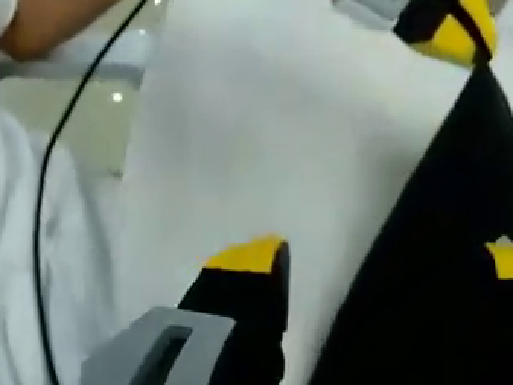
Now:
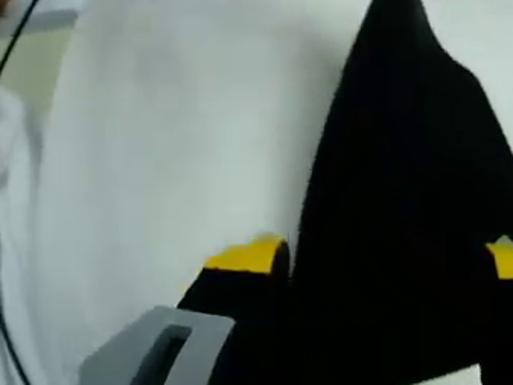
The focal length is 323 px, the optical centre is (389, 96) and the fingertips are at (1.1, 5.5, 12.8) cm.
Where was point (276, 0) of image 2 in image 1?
[349, 90]
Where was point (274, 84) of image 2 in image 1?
[343, 171]
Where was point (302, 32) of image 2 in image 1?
[374, 122]
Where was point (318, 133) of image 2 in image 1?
[381, 222]
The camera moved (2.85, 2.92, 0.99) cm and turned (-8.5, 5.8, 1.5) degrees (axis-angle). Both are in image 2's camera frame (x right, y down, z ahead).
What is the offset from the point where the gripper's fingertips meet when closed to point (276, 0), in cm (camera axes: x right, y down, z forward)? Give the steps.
Match in image 1: (349, 90)
Lens distortion: too large to triangulate
Depth by eye ≈ 25.1 cm
Right of the camera ≈ -9.5 cm
Down from the camera ≈ -8.1 cm
Offset = (right, down, depth) - fingertips = (-9.5, -8.1, 25.1) - (1.1, 5.5, 12.8) = (-10.6, -13.6, 12.3) cm
Between the fingers? no
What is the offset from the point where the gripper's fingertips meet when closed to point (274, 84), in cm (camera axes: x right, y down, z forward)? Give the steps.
Match in image 1: (343, 171)
Lens distortion: too large to triangulate
Depth by eye ≈ 19.1 cm
Right of the camera ≈ -7.1 cm
Down from the camera ≈ -0.8 cm
Offset = (right, down, depth) - fingertips = (-7.1, -0.8, 19.1) - (1.1, 5.5, 12.8) = (-8.2, -6.3, 6.3) cm
Between the fingers? no
